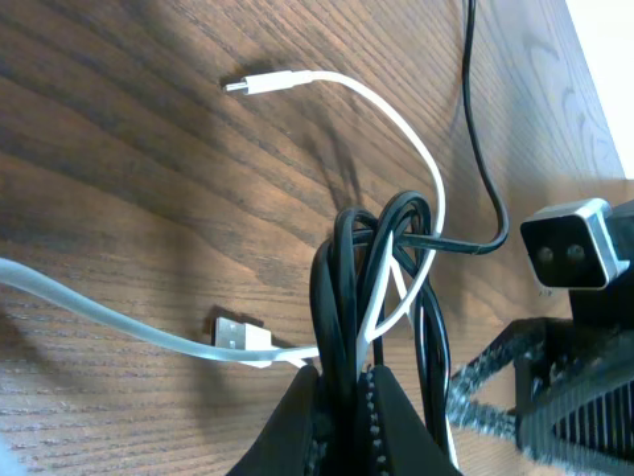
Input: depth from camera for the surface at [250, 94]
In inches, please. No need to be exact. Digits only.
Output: 6
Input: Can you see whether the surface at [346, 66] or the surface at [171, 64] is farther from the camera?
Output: surface at [346, 66]
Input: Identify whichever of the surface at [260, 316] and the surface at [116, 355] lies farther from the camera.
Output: surface at [260, 316]
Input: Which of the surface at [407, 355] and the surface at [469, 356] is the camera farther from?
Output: surface at [469, 356]
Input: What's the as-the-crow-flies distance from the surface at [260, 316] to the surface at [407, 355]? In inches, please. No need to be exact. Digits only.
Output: 5
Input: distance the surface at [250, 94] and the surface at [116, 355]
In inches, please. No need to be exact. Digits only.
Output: 4
